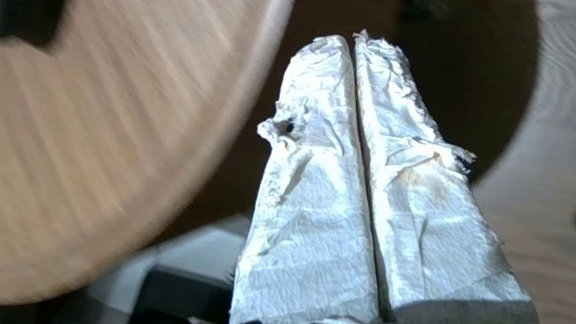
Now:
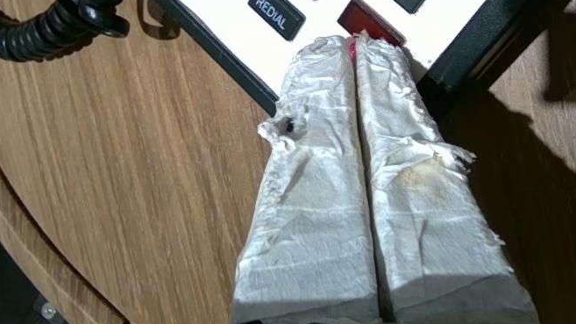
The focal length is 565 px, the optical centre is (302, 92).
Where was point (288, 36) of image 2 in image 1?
out of view
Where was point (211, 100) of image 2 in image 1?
out of view
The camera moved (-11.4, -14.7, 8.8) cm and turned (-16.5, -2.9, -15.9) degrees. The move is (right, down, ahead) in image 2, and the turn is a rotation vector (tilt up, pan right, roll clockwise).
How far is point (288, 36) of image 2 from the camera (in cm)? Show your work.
In image 1: out of view, so can't triangulate
Depth ≈ 13.4 cm
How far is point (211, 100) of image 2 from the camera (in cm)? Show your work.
In image 1: out of view, so can't triangulate
Depth ≈ 19.1 cm
